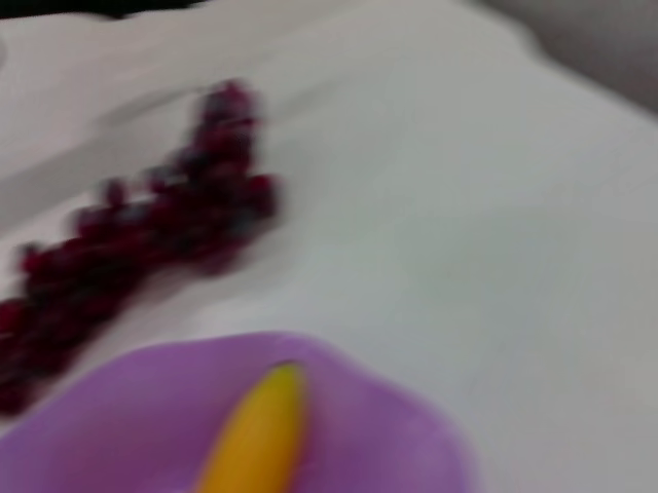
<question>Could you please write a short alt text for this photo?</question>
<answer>A blurry view of dark red grapes on a white surface beside a purple dish holding a yellow object.</answer>
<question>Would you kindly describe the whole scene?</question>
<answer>The photo is blurry and shows a white surface with a long bunch of dark red grapes on the left. At the bottom is a purple dish, partly cut off, with an elongated yellow object in it that has a greenish, dark-tipped end. A grey area is visible in the top right corner, and something dark is at the top left edge.</answer>
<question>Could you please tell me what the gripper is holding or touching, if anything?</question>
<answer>Nothing that can be seen</answer>
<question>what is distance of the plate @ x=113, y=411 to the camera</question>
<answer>29.1 centimeters</answer>
